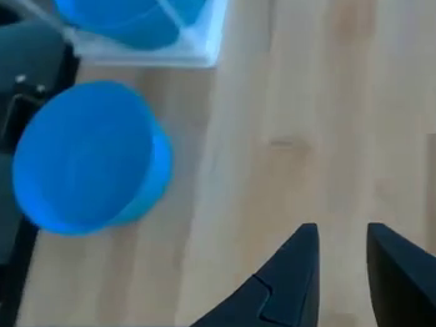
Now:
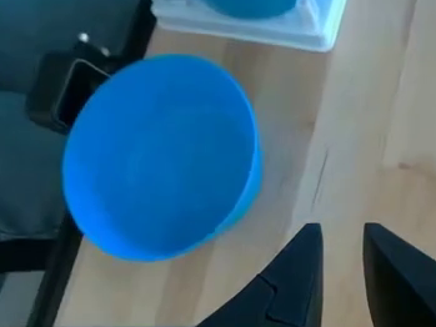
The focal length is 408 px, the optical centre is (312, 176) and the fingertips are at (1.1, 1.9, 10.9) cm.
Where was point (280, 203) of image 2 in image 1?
[186, 186]
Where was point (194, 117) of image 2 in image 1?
[113, 129]
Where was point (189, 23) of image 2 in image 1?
[103, 57]
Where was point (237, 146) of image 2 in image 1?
[145, 145]
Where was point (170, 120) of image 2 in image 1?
[95, 133]
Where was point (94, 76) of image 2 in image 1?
[31, 107]
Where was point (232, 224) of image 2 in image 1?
[149, 204]
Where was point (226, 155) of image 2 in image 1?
[140, 155]
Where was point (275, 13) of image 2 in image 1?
[166, 42]
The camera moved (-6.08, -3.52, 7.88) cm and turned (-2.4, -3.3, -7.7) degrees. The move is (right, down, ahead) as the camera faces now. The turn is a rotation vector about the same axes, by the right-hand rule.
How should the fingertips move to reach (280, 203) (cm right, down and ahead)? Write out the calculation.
Same point in image 1: (186, 186)
Lens distortion: small
Corrected for the turn = (186, 186) rotated by (2.4, 3.3, 7.7) degrees = (212, 154)
Shift in x = 212 - 280 = -68 px
Pixels from centre = 212 - 312 = -100 px
Depth = (focal length * move right - pixels from centre * move ahead) / shift = (408 * (-6.08) - (-100) * 7.88) / (-68) = (-2480.64 - (-788)) / (-68) = -1692.64 / (-68) = 24.9 cm
Right of the camera = (x - centre x) * depth / focal length = (280 - 312) * 24.9 / 408 = -2.0 cm
Down from the camera = (y - centre y) * depth / focal length = (203 - 176) * 24.9 / 408 = 1.6 cm
Offset = (right, down, depth) - fingertips = (-2.0, 1.6, 24.9) - (1.1, 1.9, 10.9) = (-3.1, -0.3, 14.0) cm
Would the fingertips close on that exact spot? no
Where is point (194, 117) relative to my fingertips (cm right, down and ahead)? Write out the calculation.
Same point in image 1: (113, 129)
Lens distortion: small
Corrected for the turn = (113, 129) rotated by (2.4, 3.3, 7.7) degrees = (149, 89)
Shift in x = 149 - 194 = -45 px
Pixels from centre = 149 - 312 = -163 px
Depth = (focal length * move right - pixels from centre * move ahead) / shift = (408 * (-6.08) - (-163) * 7.88) / (-45) = (-2480.64 - (-1284.44)) / (-45) = -1196.2 / (-45) = 26.6 cm
Right of the camera = (x - centre x) * depth / focal length = (194 - 312) * 26.6 / 408 = -7.7 cm
Down from the camera = (y - centre y) * depth / focal length = (117 - 176) * 26.6 / 408 = -3.8 cm
Offset = (right, down, depth) - fingertips = (-7.7, -3.8, 26.6) - (1.1, 1.9, 10.9) = (-8.8, -5.7, 15.7) cm
Would the fingertips close on that exact spot? no
